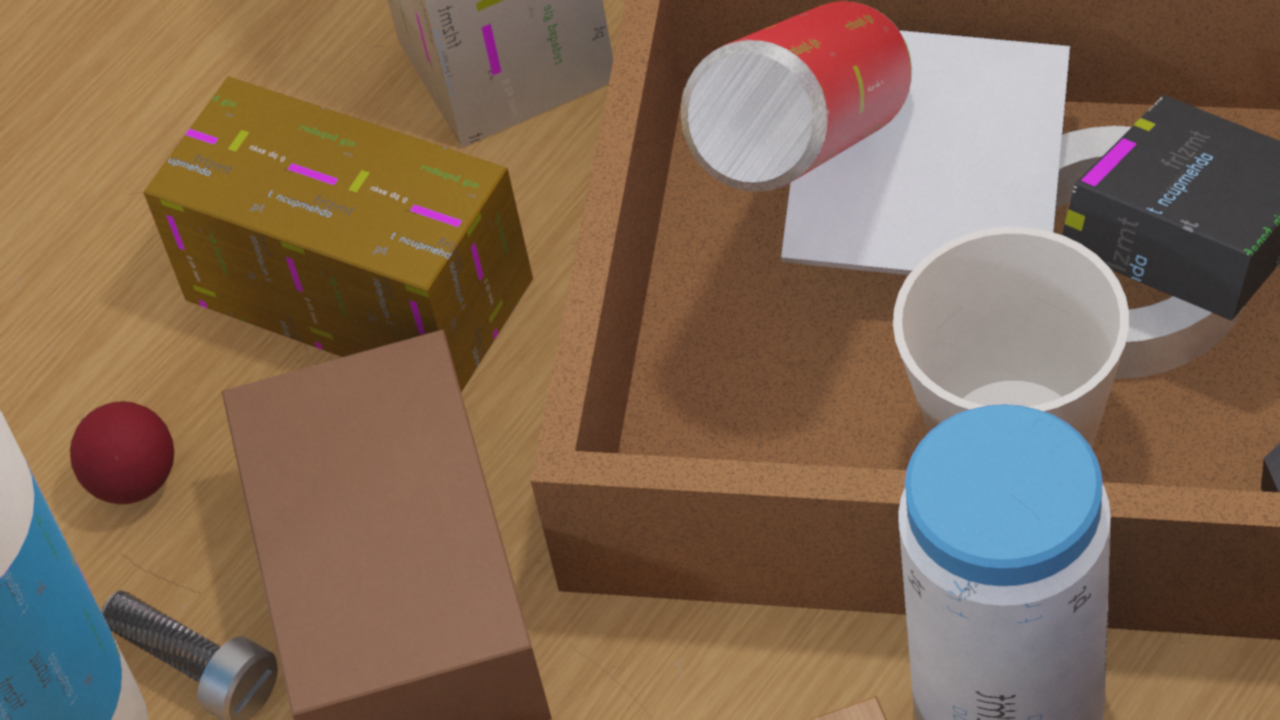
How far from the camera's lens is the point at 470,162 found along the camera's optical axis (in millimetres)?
1152

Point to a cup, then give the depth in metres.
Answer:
(1012, 327), 1.123 metres

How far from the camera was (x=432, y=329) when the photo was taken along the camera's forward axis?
3.741ft

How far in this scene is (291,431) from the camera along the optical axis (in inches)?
43.72

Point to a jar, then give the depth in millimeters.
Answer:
(1006,569), 935 millimeters

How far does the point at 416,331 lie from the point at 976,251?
217 mm

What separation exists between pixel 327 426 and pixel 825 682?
0.21m

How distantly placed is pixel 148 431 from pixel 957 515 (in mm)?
349

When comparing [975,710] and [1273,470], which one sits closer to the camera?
[975,710]

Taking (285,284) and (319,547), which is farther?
(285,284)

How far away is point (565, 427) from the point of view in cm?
107.0

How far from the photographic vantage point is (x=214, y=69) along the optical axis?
129.4cm

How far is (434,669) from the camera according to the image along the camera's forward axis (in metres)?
1.04

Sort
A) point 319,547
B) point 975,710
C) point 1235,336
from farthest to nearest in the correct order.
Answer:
1. point 1235,336
2. point 319,547
3. point 975,710

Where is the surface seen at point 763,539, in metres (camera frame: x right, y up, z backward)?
(0.044, -0.064, -1.068)

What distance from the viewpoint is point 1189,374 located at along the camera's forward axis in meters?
1.14

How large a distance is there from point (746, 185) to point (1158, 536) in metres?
0.19

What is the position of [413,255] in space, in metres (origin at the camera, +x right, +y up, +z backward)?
(-0.085, 0.039, -1.128)

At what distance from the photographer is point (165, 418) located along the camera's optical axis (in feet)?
3.89
